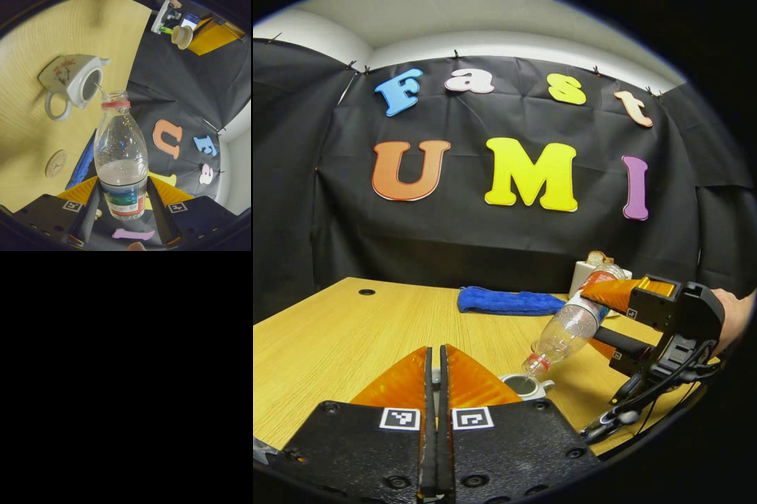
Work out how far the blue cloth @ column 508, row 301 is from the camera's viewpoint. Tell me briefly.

It's about 61.9 cm away.

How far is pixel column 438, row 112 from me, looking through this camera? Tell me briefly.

Looks like 74.1 cm.

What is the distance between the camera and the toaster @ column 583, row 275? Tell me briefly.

Estimated at 71.1 cm.

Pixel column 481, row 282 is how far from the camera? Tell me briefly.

76.7 cm or so.

